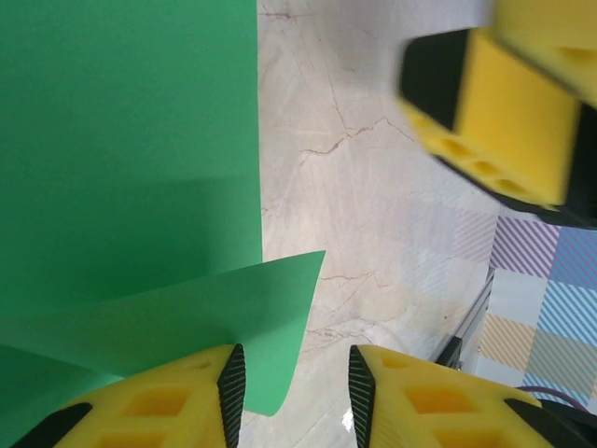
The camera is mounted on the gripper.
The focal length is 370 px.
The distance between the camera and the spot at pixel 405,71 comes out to 97 mm.
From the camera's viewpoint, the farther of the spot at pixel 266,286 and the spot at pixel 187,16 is the spot at pixel 266,286.
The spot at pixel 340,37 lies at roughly 141 mm from the camera.
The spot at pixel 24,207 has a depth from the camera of 71 mm.
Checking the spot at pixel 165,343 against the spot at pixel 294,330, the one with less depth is the spot at pixel 165,343.
